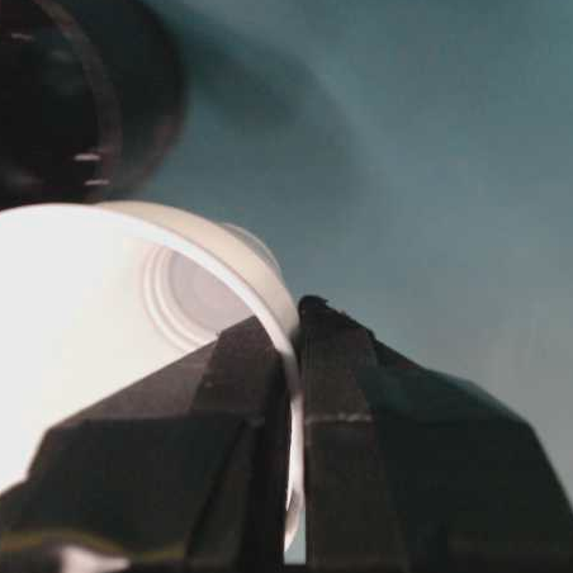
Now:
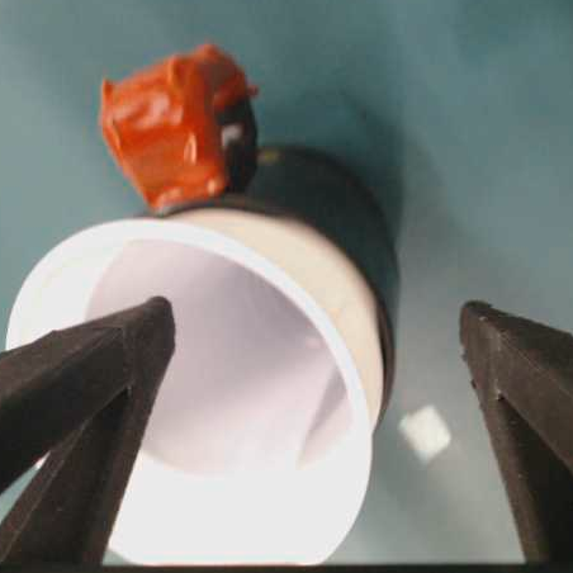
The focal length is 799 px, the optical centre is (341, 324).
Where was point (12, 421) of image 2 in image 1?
on the gripper
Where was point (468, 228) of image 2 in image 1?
[264, 80]
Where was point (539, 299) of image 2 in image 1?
[340, 142]
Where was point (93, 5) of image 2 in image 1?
out of view
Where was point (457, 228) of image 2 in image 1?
[254, 82]
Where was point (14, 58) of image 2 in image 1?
out of view
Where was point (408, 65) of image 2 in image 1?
out of view
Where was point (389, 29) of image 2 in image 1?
out of view
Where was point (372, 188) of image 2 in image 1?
[174, 52]
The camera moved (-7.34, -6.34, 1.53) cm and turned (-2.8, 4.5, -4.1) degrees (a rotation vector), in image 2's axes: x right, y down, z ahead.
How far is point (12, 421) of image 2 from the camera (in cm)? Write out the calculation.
Match in image 1: it moves with the camera, so can't triangulate
Depth by eye ≈ 7.2 cm
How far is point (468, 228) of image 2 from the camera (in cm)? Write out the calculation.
Match in image 1: (264, 80)
Lens distortion: small
Without the rotation = (264, 80) rotated by (2.8, -4.5, 4.1) degrees = (218, 27)
Disparity in x = 218 − 468 = -250 px
Pixels from centre = 218 − 341 = -123 px
Depth = (focal length × move right − pixels from centre × move ahead) ÷ disparity = (799 × (-7.34) − (-123) × 1.53) ÷ (-250) = (-5864.66 − (-188.19)) ÷ (-250) = -5676.47 ÷ (-250) = 22.7 cm
